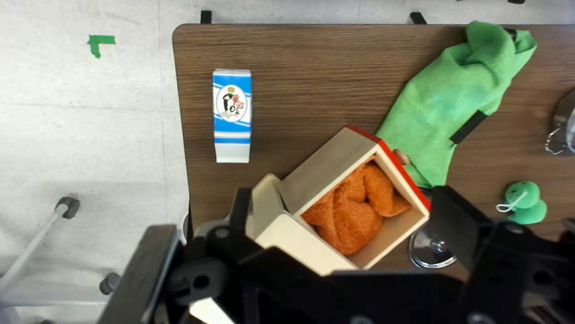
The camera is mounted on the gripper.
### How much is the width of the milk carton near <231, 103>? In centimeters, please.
Roughly 3.8 centimeters.

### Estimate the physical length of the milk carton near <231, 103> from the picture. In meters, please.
Roughly 0.099 meters.

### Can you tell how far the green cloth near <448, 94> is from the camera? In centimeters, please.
Roughly 37.4 centimeters.

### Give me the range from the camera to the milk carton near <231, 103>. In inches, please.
Roughly 13.1 inches.

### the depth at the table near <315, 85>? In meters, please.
Roughly 0.380 meters.

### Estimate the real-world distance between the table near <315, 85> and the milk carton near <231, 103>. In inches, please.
Roughly 4.1 inches.

